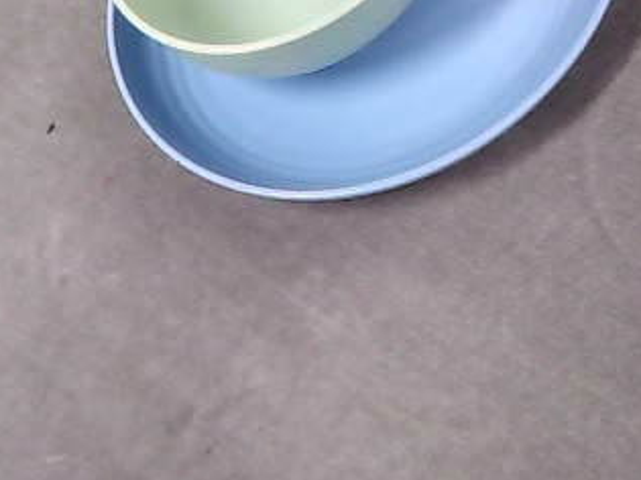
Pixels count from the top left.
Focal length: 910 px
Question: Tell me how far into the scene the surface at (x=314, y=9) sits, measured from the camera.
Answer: roughly 38.4 centimetres

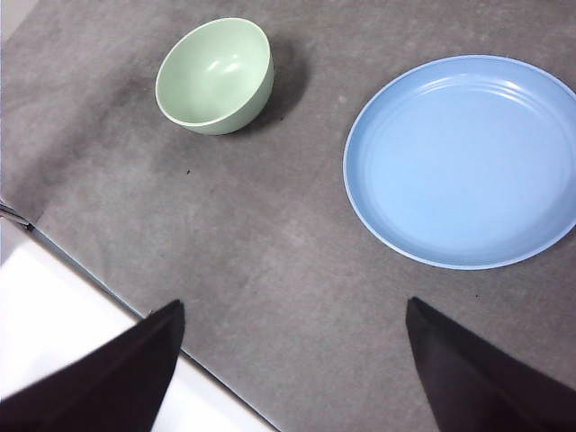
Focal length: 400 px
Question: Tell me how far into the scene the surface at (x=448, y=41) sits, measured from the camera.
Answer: roughly 41.7 centimetres

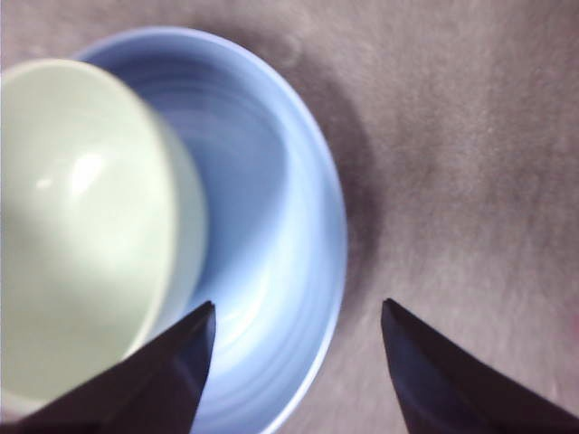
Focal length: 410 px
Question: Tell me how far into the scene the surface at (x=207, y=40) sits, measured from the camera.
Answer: roughly 17.9 centimetres

